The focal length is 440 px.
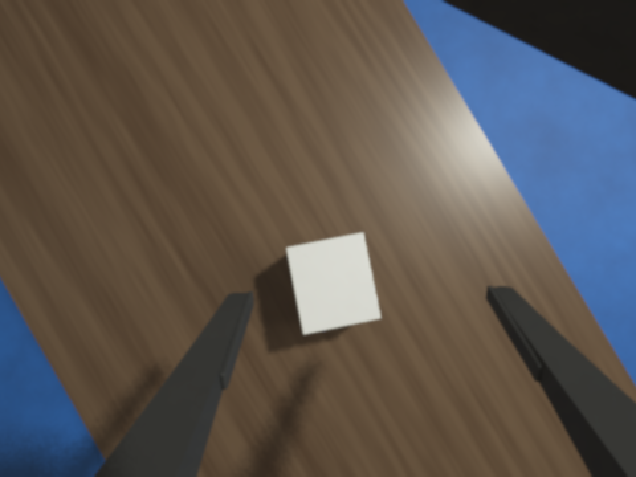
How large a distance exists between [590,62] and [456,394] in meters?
0.716

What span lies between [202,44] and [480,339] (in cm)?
27.2

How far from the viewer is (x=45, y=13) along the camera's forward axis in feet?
1.007

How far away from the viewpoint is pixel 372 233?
0.965 ft

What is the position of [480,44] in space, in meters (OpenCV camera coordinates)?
(0.112, -0.134, 0.299)

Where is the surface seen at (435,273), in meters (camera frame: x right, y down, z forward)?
(0.079, 0.024, 0.292)

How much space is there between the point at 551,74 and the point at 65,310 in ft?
1.191

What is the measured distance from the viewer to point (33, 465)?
299 millimetres

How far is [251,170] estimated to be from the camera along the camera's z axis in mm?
299

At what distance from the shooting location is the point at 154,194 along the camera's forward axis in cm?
30.0

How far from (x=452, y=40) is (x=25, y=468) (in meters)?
0.401

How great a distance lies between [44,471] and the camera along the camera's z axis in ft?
0.979

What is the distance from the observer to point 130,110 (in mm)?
303

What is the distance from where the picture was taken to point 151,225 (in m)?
0.299
